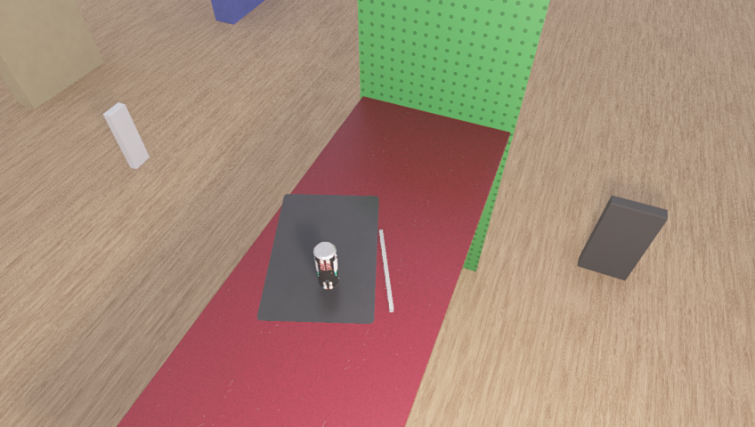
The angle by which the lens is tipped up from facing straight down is 42°.
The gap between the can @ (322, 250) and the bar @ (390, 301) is 11.9 cm.
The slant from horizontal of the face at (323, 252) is 1°.
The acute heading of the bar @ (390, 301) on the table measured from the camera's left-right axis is 84°.
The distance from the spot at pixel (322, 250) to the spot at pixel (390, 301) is 21.2 cm.
